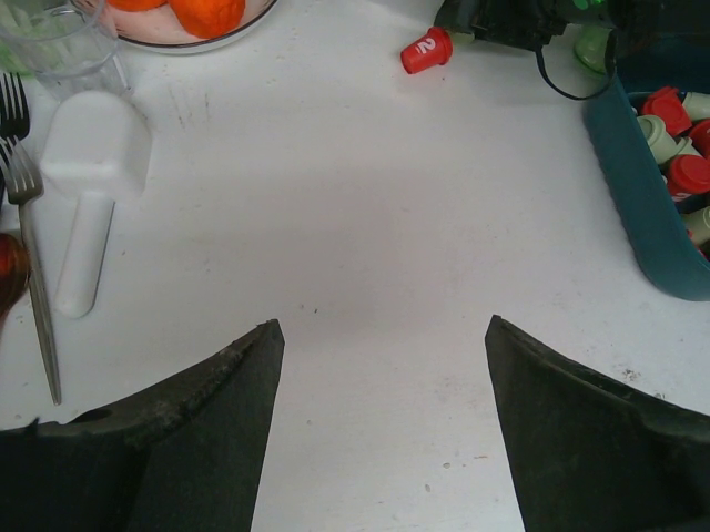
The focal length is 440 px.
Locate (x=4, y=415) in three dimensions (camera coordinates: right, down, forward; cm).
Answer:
(-24.4, 10.3, 29.9)

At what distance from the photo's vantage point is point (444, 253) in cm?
36.5

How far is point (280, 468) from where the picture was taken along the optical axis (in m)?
0.298

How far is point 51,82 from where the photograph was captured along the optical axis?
349mm

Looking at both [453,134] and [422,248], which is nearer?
[422,248]

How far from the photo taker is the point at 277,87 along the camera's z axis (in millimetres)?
417

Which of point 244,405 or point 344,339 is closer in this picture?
point 244,405

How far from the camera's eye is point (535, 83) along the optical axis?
440mm

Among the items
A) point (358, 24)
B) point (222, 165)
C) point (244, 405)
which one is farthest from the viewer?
point (358, 24)

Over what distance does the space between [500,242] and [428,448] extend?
0.587 ft

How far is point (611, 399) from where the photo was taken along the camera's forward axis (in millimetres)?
75

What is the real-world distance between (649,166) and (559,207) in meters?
0.074

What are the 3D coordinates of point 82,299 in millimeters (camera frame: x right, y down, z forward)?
(-204, 24, 322)

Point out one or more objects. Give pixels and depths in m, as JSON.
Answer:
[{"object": "red capsule", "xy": [426, 50], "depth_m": 0.419}, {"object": "table", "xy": [355, 221], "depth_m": 0.371}]

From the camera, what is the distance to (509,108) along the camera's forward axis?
16.82 inches

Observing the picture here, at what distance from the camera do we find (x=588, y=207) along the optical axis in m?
0.389

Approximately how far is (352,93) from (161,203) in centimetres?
20.5
